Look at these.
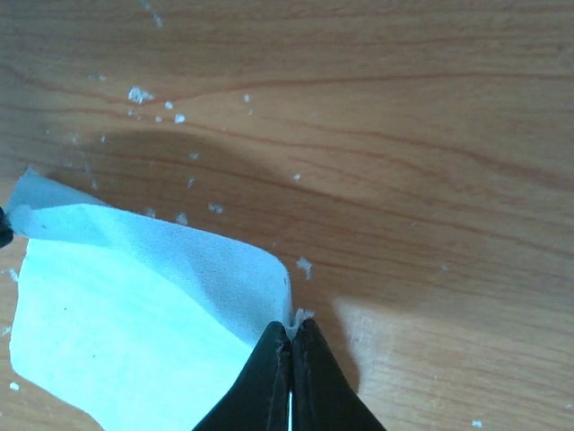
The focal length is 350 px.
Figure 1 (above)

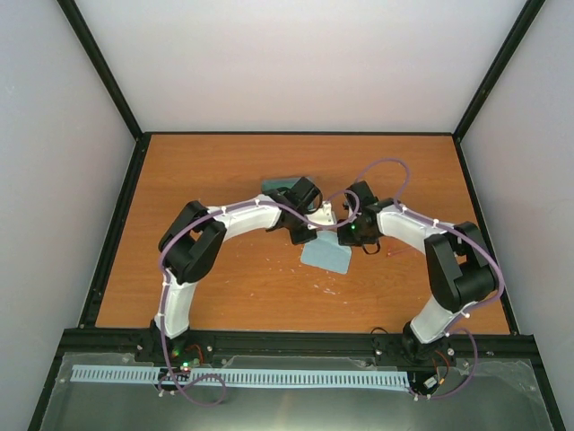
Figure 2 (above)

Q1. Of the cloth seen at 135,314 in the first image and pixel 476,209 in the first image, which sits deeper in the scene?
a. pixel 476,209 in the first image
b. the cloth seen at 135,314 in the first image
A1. b. the cloth seen at 135,314 in the first image

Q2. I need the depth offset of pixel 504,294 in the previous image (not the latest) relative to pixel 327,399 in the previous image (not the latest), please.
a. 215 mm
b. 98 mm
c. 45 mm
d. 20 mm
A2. c. 45 mm

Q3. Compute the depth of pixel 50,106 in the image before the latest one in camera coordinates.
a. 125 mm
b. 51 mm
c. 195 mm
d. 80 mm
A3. a. 125 mm

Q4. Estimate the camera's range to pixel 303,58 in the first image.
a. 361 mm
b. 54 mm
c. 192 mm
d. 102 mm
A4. d. 102 mm

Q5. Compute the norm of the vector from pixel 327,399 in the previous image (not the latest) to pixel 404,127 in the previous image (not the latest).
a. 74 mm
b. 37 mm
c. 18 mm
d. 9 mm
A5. a. 74 mm

